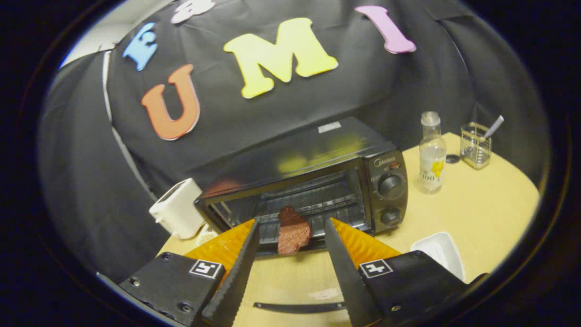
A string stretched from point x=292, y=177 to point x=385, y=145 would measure 141mm.
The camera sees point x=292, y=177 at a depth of 226mm.
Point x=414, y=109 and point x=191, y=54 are 931mm apart.
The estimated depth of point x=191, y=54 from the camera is 463mm.
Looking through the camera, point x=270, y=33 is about 453mm away.
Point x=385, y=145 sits 215mm from the camera.
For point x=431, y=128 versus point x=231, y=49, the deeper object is point x=231, y=49.
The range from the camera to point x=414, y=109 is 511mm.
